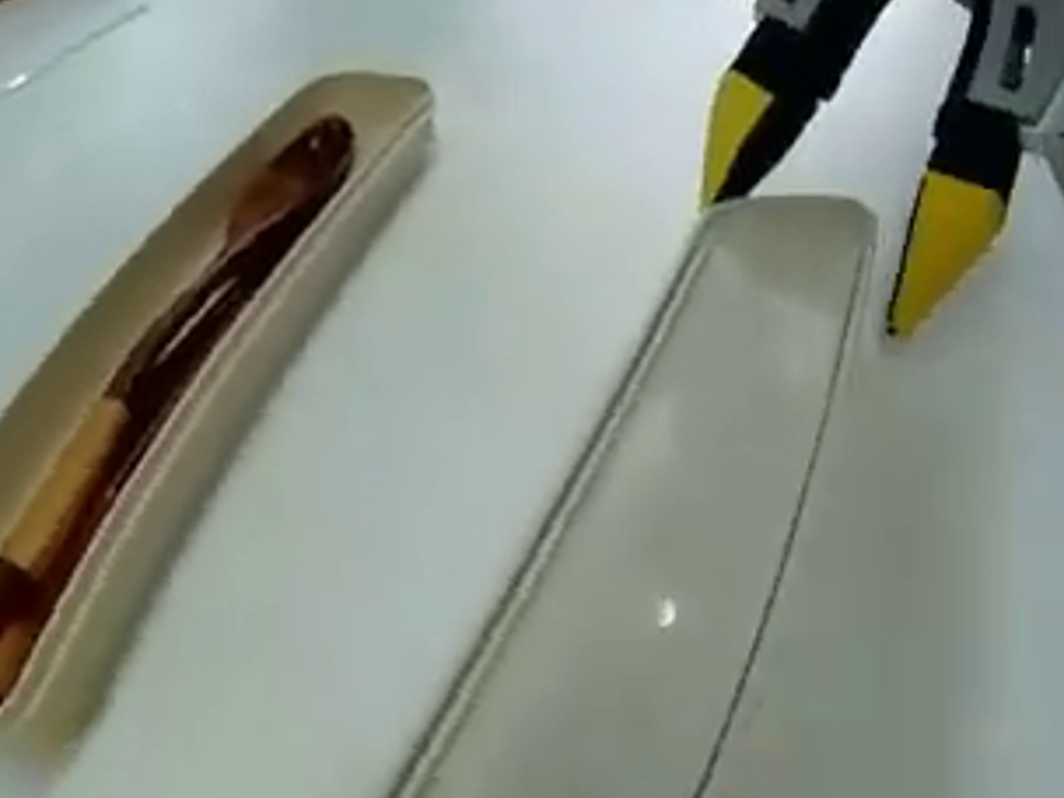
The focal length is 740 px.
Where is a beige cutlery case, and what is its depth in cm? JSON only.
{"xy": [40, 575], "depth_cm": 12.8}
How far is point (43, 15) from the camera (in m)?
0.416
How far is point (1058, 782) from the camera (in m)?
0.122
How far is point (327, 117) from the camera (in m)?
0.224
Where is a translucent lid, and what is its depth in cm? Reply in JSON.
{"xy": [621, 680], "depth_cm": 13.1}
